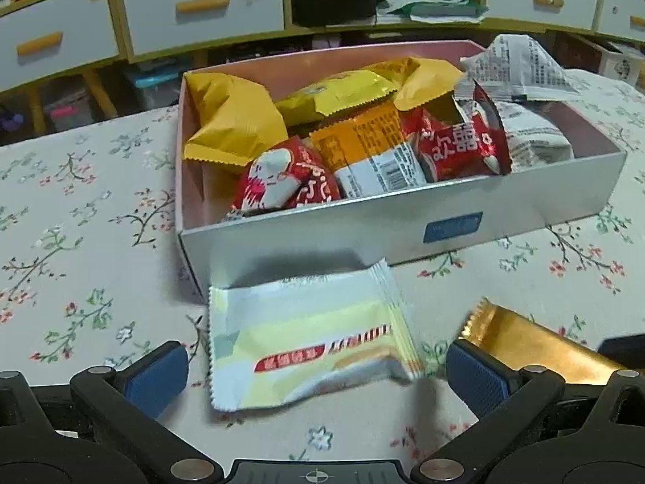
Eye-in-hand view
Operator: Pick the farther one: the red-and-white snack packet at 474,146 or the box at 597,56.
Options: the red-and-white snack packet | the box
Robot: the box
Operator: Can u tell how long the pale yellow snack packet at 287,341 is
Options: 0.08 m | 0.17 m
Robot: 0.08 m
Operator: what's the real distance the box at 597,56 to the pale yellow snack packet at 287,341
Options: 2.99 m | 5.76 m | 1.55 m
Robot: 1.55 m
